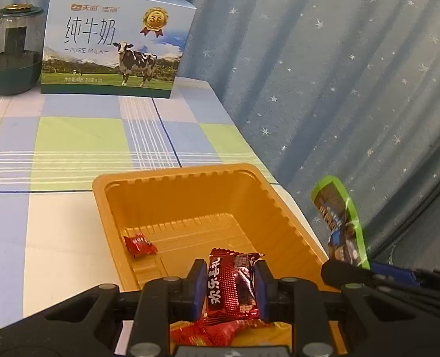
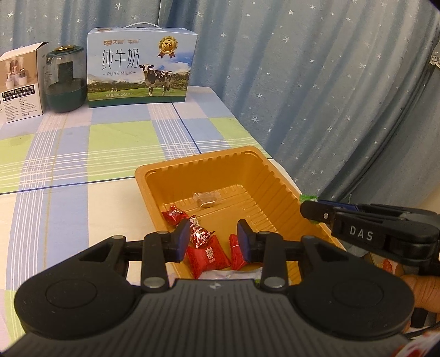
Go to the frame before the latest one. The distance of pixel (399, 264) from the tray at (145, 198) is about 113.8cm.
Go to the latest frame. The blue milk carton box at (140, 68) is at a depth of 44.1cm.
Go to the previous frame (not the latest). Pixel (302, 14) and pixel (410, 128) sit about 54.2cm from each other.
